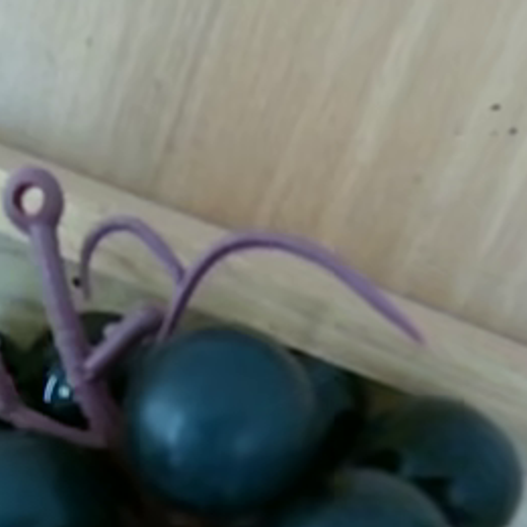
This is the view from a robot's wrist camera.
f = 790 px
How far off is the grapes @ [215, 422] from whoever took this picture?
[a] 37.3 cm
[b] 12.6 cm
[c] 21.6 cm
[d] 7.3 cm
d
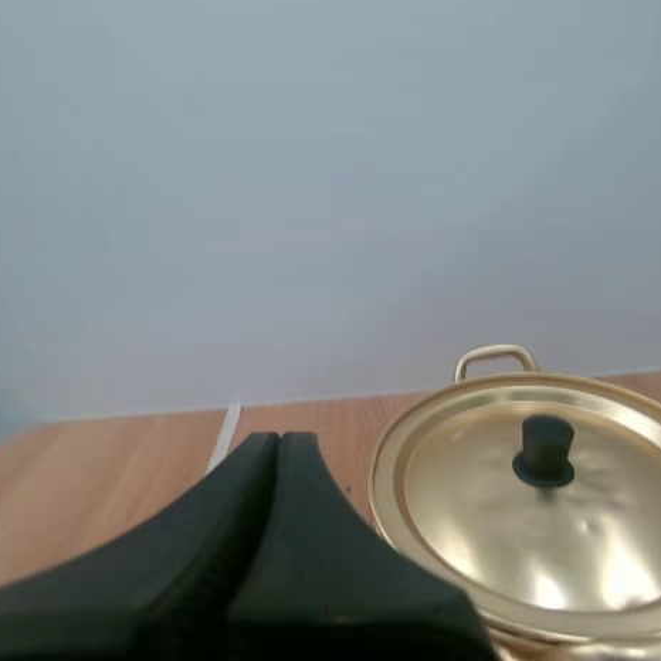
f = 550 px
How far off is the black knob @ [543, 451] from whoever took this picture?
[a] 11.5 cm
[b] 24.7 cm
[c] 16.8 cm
b
